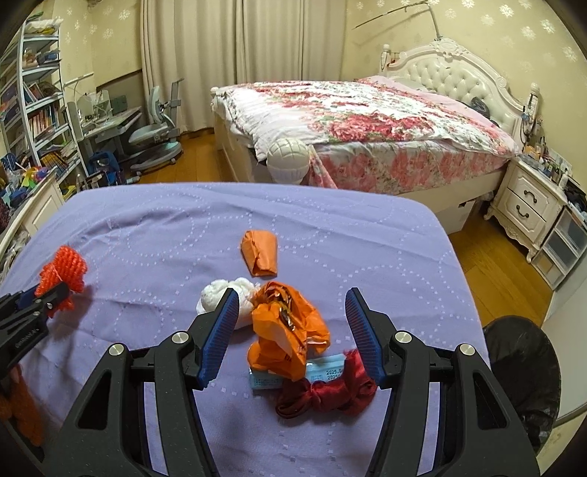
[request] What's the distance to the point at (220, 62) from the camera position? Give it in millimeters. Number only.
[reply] 1890
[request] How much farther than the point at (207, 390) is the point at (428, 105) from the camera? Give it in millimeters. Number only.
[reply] 1105
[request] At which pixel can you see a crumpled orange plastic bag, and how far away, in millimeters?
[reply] (288, 331), 121 mm
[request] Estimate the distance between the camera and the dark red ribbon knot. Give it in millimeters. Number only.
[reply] 113
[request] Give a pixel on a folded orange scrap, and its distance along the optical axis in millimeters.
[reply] (259, 253), 211 mm
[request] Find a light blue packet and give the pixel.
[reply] (329, 374)
